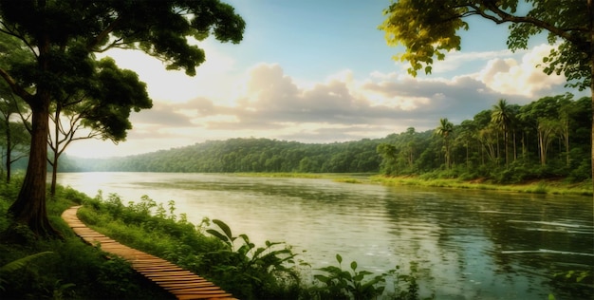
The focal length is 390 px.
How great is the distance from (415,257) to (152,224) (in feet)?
39.9

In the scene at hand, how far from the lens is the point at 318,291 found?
9.72m

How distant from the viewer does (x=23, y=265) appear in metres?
7.47

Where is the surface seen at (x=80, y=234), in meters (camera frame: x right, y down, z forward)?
(-7.08, 2.77, 12.63)

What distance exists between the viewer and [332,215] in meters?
32.0

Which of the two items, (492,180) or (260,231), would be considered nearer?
(260,231)

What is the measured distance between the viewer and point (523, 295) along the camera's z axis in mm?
11703

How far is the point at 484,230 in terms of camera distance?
24.1m

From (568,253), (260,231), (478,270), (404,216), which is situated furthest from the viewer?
(404,216)

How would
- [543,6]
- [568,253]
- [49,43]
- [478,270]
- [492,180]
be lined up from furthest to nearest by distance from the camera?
[492,180]
[568,253]
[478,270]
[49,43]
[543,6]

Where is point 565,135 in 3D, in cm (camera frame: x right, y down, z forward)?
(5532, -304, 7981)

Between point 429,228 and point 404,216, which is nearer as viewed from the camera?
point 429,228

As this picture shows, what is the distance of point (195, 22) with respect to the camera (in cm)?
1277

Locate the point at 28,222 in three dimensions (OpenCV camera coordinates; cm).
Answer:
(-766, 207, 1105)

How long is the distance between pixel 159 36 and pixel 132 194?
41661 millimetres

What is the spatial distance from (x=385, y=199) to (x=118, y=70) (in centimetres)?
3617

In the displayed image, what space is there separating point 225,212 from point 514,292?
23813 mm

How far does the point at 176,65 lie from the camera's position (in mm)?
14805

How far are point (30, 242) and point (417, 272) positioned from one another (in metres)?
12.3

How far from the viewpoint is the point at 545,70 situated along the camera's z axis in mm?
7324

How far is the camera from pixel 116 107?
22.6m

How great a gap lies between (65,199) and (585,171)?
6828cm

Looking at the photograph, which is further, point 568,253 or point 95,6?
point 568,253
